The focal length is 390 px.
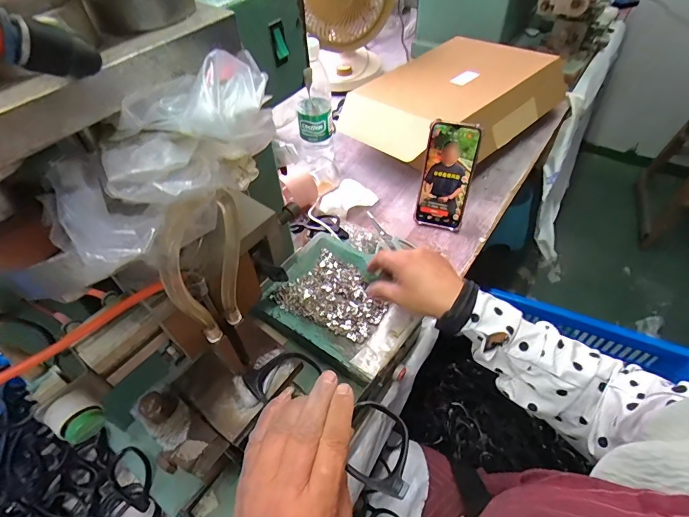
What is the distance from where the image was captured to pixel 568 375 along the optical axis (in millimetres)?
360

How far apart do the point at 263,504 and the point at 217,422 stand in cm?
7.7

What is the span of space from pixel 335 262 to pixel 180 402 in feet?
0.962

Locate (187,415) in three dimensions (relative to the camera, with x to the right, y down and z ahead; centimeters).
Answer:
(-11.5, 11.4, 28.1)

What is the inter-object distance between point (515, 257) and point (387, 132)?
106.9 centimetres

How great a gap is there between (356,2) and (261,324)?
750 mm

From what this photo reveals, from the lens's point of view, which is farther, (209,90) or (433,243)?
(433,243)

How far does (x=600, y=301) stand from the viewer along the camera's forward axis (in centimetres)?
146.2

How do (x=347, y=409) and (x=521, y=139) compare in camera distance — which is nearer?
(x=347, y=409)

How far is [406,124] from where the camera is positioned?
0.757 m

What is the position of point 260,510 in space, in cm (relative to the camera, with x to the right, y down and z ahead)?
(-5.0, 15.1, 23.1)

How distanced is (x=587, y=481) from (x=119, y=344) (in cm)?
30.0

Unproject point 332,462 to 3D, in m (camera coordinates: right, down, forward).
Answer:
(-0.008, 0.126, 0.238)

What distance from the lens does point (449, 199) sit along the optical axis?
0.631 m

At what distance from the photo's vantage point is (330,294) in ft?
1.663

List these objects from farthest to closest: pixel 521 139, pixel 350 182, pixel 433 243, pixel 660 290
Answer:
pixel 660 290 → pixel 521 139 → pixel 350 182 → pixel 433 243

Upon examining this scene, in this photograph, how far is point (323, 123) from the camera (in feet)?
2.322

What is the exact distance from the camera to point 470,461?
2.264ft

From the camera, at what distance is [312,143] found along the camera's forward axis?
0.747m

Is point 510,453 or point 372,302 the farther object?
point 510,453

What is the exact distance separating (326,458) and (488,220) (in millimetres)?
540

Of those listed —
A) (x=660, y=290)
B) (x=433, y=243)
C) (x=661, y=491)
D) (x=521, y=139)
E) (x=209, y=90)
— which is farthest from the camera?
(x=660, y=290)

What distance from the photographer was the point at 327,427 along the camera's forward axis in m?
0.251
